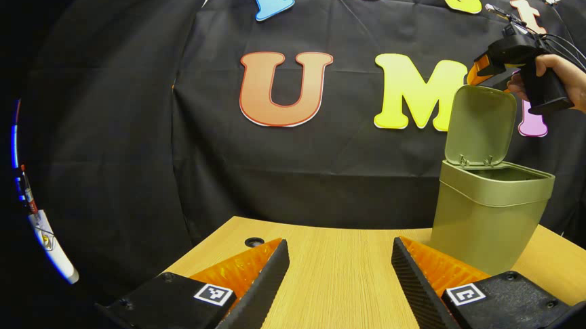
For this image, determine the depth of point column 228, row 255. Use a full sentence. The range from the camera to point column 228, row 255 is 457mm.
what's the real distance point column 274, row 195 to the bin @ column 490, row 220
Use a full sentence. The distance from point column 274, row 195 to the bin @ column 490, row 220 is 562mm.
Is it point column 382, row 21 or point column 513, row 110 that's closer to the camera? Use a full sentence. In the comparison between point column 382, row 21 and point column 513, row 110, the closer to the camera is point column 513, row 110.
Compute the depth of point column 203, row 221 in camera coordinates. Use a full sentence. By my estimate, point column 203, row 221 is 710mm from the camera.
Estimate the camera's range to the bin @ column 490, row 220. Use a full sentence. In camera coordinates, the bin @ column 490, row 220 has a depth of 198mm.
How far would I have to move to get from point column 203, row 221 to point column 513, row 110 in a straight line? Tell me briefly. Straight-line distance, point column 203, row 221 to point column 513, row 110: 971mm.
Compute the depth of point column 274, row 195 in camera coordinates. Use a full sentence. The camera sees point column 274, row 195 at a depth of 656mm.
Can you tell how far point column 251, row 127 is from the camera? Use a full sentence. Looking through the camera, point column 251, row 127 is about 649mm away.
